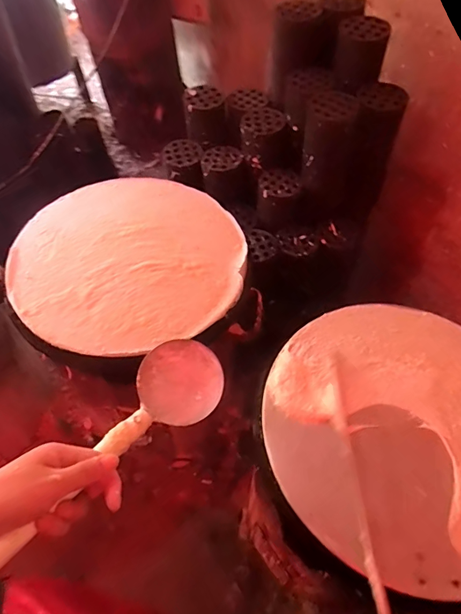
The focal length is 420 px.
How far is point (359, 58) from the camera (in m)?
0.819
